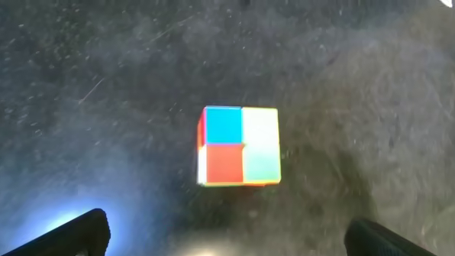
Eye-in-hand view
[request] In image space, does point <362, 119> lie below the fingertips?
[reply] no
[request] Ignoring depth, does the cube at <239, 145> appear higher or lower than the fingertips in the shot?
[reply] higher
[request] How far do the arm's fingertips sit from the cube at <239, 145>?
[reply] 6.9 cm
